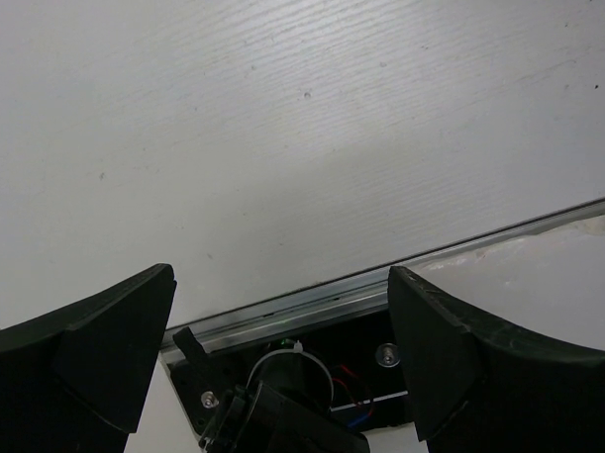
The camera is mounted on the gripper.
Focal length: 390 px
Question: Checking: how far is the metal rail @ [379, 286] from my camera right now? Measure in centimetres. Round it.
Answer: Approximately 29 centimetres.

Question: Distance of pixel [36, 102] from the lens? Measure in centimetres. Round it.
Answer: Approximately 29 centimetres.

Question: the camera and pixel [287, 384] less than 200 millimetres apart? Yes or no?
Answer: No.

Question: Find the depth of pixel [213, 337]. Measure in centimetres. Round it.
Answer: Approximately 32 centimetres.

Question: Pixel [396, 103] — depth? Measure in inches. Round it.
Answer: Approximately 10 inches.

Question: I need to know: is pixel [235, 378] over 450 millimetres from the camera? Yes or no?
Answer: No.

